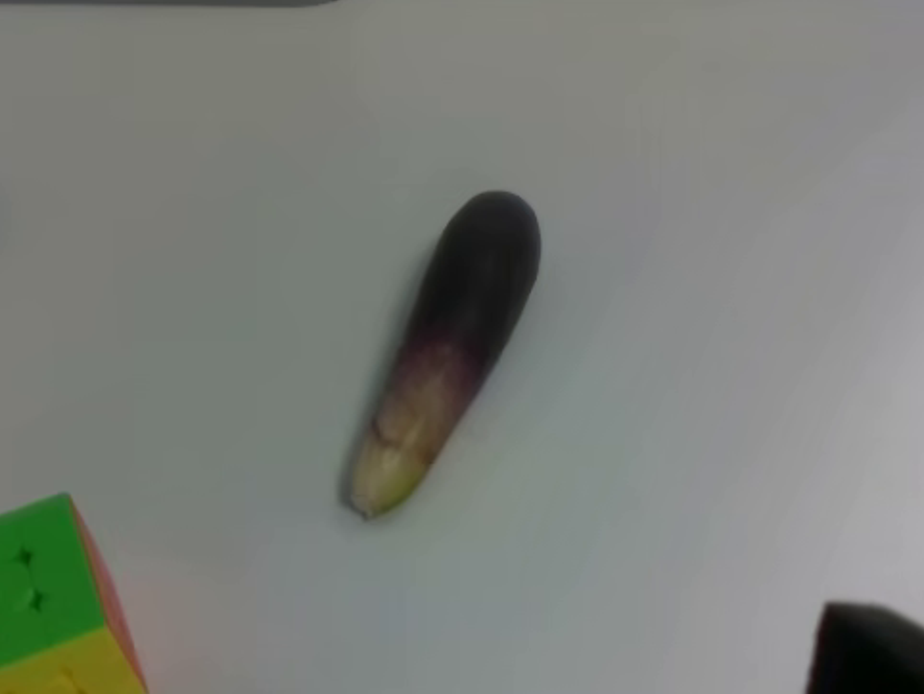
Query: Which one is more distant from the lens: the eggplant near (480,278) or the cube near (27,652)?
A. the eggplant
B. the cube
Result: A
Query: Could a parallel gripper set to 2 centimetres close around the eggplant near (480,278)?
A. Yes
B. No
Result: B
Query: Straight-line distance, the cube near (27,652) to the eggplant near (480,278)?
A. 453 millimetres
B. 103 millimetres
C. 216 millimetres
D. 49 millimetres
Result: C
